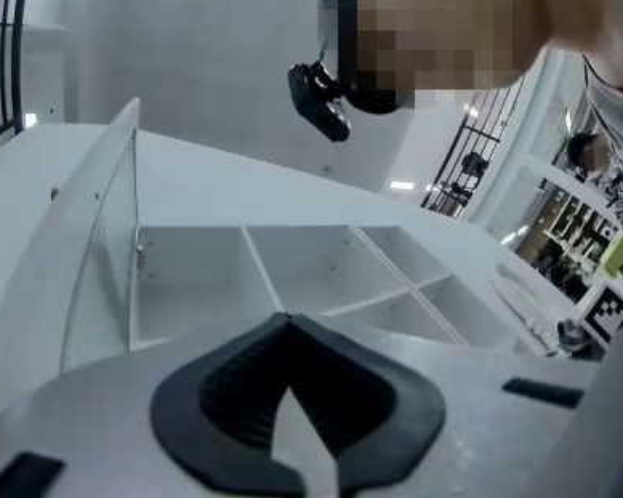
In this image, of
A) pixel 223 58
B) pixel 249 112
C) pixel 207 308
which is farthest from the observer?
pixel 249 112

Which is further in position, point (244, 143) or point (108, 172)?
point (244, 143)

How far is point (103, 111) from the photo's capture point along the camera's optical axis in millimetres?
2579

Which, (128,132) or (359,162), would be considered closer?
(128,132)

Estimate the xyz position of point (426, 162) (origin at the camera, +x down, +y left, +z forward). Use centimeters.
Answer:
(-212.8, -302.7, 570.7)

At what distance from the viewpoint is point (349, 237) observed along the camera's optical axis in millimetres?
875

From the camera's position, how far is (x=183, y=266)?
646 mm

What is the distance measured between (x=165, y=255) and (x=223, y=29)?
4110 mm

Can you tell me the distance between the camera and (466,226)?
2.268m

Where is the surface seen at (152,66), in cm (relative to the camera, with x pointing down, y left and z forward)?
(-278.3, 248.7, 261.0)

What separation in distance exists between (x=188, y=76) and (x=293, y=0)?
2.223 meters

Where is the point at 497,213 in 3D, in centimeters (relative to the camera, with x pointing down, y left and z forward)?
(-51.6, -349.0, 397.0)

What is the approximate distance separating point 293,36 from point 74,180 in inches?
184.87

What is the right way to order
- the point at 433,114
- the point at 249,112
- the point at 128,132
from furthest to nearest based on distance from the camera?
1. the point at 433,114
2. the point at 249,112
3. the point at 128,132

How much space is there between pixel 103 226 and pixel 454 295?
998mm

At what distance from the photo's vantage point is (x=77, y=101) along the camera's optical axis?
69.51 inches

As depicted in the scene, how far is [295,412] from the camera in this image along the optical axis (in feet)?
1.567

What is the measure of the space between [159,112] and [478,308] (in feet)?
15.509

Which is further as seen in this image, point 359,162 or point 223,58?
point 359,162

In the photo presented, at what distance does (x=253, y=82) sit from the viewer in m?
3.524

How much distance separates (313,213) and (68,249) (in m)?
1.306

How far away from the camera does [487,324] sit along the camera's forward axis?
2.454ft

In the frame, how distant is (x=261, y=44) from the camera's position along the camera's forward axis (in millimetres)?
3068
